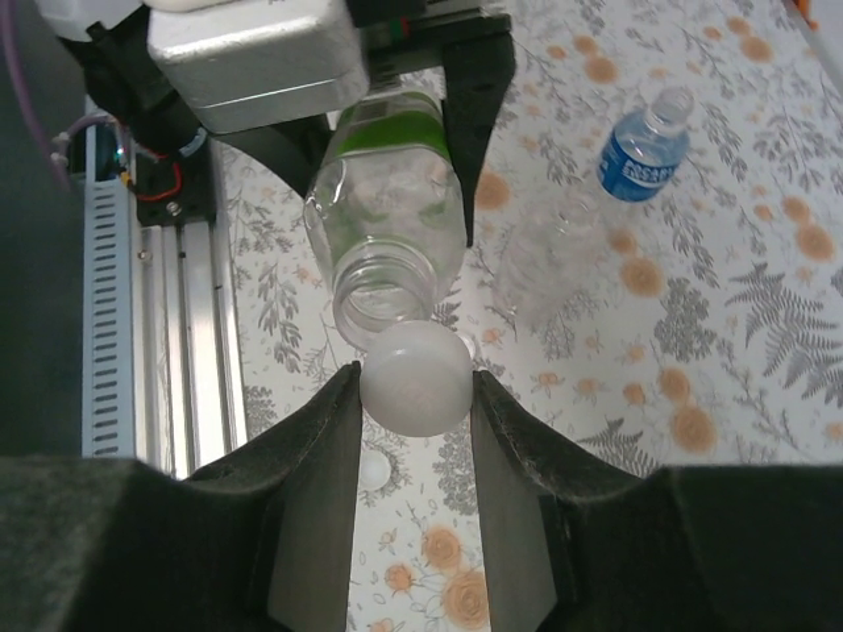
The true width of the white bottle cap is 3.0 cm.
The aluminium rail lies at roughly 45.0 cm from the camera.
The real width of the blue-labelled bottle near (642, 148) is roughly 5.9 cm.
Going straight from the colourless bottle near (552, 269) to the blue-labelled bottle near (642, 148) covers 12.2 cm.
